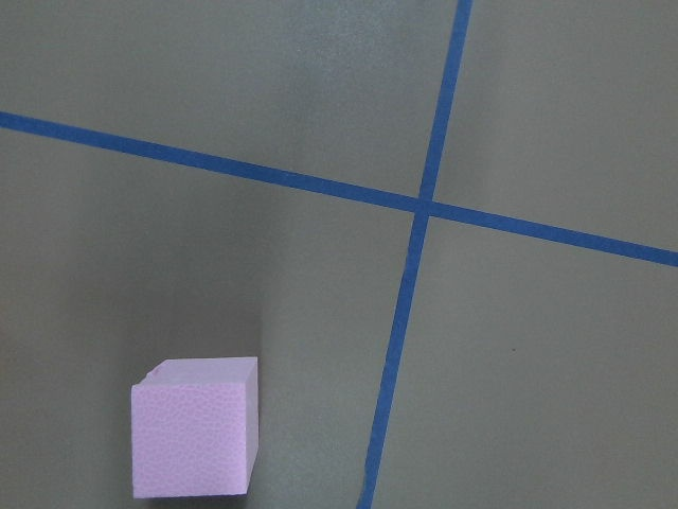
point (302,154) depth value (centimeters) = 32.8
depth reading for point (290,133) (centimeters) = 32.8
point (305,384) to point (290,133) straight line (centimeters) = 17.0
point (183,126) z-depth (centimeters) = 32.3
